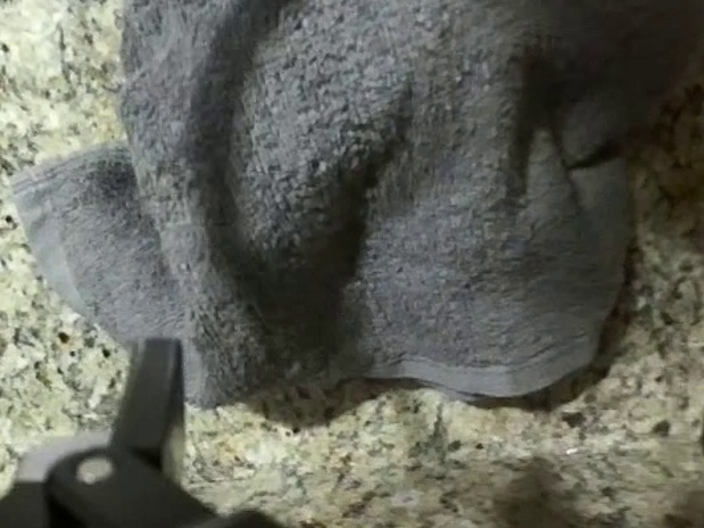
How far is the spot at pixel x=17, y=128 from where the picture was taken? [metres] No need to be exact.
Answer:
0.42 metres or so.
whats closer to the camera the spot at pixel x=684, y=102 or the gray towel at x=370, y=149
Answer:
the gray towel at x=370, y=149
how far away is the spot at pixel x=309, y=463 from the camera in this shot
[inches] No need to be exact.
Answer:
Its depth is about 18 inches.
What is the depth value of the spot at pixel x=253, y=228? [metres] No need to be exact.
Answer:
Approximately 0.32 metres.
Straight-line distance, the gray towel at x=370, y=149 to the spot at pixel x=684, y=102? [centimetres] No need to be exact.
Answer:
18 centimetres
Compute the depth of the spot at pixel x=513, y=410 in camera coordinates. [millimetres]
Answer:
462 millimetres, roughly.
